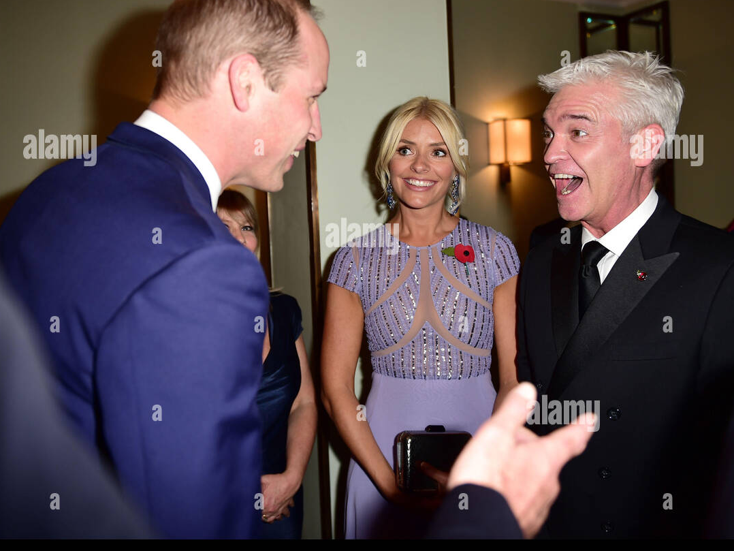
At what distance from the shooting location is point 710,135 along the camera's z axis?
4132mm

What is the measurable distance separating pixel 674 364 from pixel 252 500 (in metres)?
0.80

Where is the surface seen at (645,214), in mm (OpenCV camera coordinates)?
(554, -121, 1233)

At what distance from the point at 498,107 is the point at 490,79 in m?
0.20

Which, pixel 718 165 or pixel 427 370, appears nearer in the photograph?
pixel 427 370

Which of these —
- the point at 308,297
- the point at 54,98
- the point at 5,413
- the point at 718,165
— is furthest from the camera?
the point at 718,165

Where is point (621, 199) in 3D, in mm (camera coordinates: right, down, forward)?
(519, -156, 1263)

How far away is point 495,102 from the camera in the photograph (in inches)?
170

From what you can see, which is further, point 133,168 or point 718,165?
point 718,165

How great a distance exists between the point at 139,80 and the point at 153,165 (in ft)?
9.27

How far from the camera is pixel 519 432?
60 centimetres

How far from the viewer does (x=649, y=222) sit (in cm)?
121

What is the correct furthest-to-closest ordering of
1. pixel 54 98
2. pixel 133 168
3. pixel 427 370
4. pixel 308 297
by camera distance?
pixel 54 98, pixel 308 297, pixel 427 370, pixel 133 168

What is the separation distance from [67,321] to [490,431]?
43cm

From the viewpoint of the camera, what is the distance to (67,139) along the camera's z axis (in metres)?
3.12

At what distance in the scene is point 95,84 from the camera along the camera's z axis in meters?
3.14

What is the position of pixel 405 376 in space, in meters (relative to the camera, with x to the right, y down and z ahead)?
(0.10, 0.28, 1.69)

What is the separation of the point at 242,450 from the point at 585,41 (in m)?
4.72

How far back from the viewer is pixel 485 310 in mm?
1693

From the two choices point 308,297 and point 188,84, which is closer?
point 188,84

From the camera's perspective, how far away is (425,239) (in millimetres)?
1748

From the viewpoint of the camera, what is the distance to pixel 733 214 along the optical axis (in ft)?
13.2
